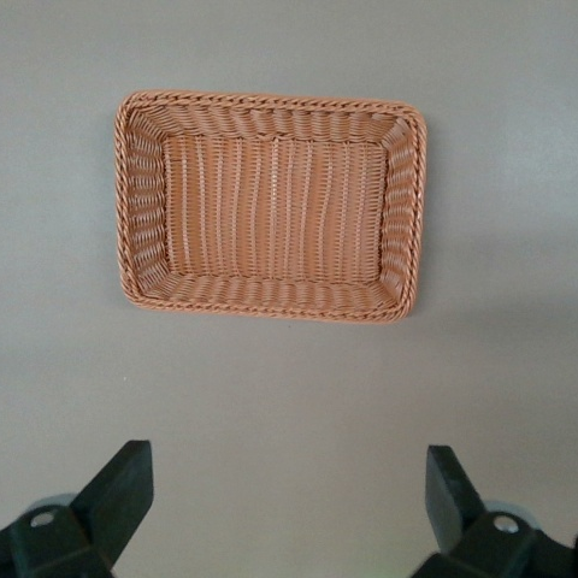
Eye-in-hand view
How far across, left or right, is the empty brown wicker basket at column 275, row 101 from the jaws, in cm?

left 3.9cm

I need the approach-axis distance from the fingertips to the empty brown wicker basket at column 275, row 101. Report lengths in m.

0.376m

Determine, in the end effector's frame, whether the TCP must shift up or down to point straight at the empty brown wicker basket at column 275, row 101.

up

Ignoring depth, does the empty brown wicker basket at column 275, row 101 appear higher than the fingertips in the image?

yes

